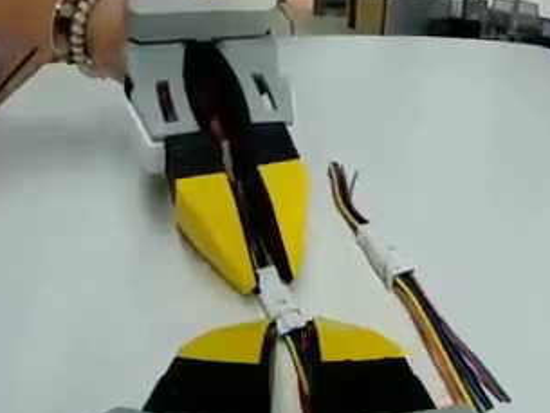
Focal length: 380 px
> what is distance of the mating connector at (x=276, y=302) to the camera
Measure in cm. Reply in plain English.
14.0 cm, roughly.
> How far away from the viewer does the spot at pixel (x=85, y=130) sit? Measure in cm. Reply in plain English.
Roughly 28.8 cm from the viewpoint.
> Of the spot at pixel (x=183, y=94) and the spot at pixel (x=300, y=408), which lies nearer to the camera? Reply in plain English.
The spot at pixel (x=300, y=408) is closer to the camera.
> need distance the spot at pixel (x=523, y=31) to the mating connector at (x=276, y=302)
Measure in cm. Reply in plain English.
About 582.4 cm, straight-line.
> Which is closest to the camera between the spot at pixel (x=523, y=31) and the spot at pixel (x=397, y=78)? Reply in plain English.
I'd say the spot at pixel (x=397, y=78).
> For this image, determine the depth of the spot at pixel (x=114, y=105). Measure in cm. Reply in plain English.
Close to 33.7 cm.
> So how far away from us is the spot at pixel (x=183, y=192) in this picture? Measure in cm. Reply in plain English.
About 14.4 cm.
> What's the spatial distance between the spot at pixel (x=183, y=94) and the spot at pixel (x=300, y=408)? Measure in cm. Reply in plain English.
I'd say 13.8 cm.
